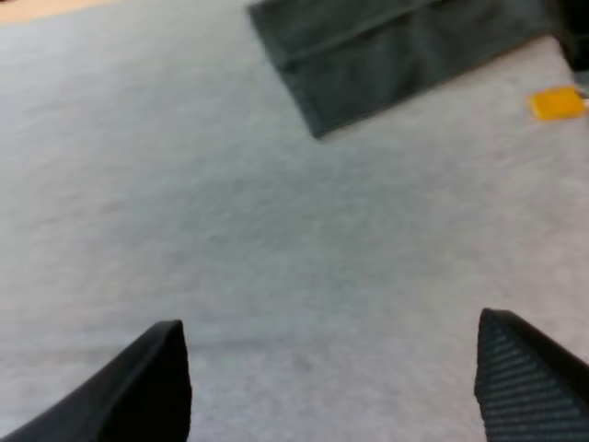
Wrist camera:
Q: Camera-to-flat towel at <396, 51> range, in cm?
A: approx. 48.0 centimeters
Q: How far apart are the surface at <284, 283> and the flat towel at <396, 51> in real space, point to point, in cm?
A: approx. 22.6 centimeters
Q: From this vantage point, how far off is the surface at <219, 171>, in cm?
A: approx. 46.6 centimeters
